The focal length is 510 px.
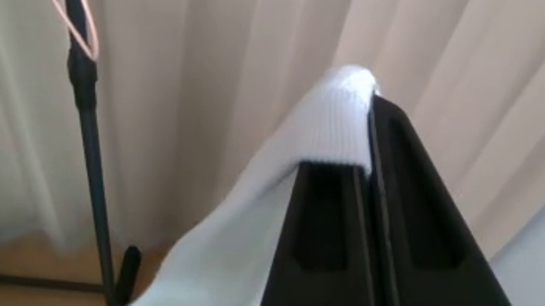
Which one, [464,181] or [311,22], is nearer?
[311,22]

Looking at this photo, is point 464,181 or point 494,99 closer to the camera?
point 494,99

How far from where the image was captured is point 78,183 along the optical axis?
1261 millimetres

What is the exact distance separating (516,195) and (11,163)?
1.17m

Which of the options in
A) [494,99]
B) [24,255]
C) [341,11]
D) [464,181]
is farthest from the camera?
[24,255]

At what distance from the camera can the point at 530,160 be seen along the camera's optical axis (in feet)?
3.59

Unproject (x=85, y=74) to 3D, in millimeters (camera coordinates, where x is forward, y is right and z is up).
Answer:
(662, -235, 100)

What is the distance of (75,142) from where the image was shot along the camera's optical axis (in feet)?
3.78

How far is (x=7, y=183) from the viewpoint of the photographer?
1.26 m

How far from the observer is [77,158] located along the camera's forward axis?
1194mm

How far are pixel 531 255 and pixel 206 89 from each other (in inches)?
34.52

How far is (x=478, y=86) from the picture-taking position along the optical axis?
0.92 meters

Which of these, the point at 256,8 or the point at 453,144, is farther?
the point at 453,144

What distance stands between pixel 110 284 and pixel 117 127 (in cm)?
34.1

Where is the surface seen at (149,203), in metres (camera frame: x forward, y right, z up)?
(1.286, -0.298, -0.123)

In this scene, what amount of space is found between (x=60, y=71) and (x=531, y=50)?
0.86 meters

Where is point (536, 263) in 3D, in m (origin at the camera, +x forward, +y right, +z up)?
(1.187, 0.637, -0.267)

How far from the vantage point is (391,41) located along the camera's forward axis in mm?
849

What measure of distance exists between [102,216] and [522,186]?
0.90m

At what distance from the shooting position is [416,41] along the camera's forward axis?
33.19 inches

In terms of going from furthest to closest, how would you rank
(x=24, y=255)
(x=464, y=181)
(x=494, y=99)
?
(x=24, y=255) → (x=464, y=181) → (x=494, y=99)

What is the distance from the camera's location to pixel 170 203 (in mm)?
1341

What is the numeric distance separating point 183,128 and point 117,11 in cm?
34.9
